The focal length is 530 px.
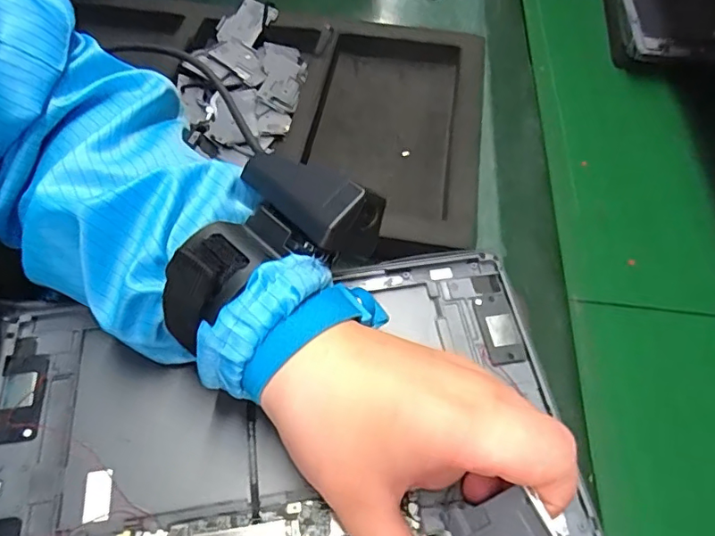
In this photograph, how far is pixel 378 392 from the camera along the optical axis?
185 mm

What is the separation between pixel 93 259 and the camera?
0.219m

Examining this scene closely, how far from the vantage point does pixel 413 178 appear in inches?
14.79

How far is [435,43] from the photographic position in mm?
432

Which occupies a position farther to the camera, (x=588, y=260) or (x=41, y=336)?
(x=588, y=260)

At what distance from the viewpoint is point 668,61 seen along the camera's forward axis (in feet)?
1.498

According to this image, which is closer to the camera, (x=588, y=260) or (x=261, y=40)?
(x=588, y=260)

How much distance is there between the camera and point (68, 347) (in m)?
0.263

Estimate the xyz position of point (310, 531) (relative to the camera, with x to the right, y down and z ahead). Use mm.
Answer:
(-20, 109, 222)

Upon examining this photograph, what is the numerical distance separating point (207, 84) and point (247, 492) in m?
0.302

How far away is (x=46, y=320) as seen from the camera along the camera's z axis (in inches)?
10.54

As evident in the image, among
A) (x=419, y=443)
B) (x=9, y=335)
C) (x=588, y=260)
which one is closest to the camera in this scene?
(x=419, y=443)

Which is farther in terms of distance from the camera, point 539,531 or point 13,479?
point 13,479

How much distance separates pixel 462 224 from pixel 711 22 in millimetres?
377

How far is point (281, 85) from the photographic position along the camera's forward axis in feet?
1.340

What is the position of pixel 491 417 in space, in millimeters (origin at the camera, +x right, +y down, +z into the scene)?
(46, 51, 182)

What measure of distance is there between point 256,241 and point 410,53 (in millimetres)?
285

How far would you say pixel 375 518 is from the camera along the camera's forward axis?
0.188 meters

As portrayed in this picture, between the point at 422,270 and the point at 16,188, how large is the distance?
211 mm

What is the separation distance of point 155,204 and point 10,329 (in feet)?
0.357

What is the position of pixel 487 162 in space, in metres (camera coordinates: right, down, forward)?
(0.097, -0.079, 0.394)

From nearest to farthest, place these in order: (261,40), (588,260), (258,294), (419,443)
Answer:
(419,443) < (258,294) < (588,260) < (261,40)

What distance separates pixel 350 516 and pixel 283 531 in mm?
45
